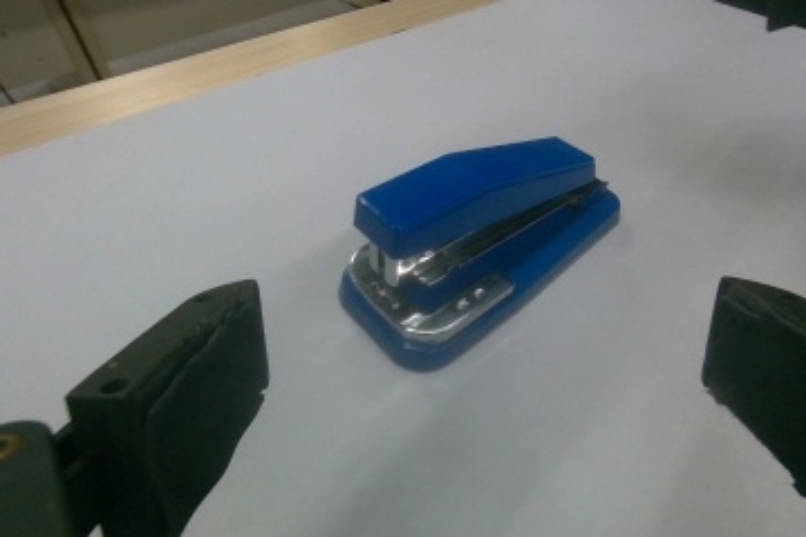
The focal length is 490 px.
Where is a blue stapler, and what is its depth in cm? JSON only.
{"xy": [478, 222], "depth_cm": 16.8}
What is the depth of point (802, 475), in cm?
7.2
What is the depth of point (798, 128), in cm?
30.0
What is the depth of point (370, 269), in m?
0.182
